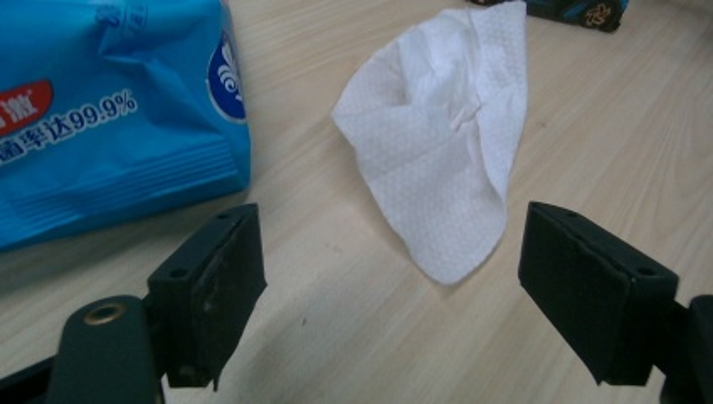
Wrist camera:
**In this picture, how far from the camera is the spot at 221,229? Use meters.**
0.080 m

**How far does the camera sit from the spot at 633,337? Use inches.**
2.5 in

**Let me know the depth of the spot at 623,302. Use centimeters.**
6.4 cm

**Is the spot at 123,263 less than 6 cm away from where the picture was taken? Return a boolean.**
false

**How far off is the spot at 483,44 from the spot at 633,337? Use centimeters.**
17.8 cm

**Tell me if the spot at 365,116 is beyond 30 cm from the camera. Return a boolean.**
false

